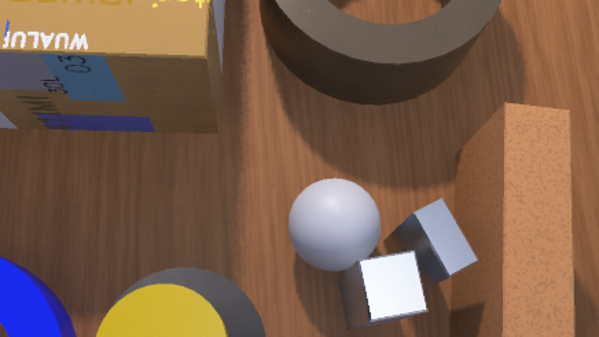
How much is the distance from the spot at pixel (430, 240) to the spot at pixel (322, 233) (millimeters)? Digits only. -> 46
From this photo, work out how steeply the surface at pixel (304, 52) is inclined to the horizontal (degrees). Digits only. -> 90
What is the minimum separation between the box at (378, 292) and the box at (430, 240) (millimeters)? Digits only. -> 6
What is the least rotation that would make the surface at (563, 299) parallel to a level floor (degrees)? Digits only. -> 0
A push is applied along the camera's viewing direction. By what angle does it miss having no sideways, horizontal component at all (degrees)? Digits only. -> 16
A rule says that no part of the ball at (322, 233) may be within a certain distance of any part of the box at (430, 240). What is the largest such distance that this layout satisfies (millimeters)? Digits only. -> 5
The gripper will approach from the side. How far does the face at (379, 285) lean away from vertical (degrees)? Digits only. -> 90
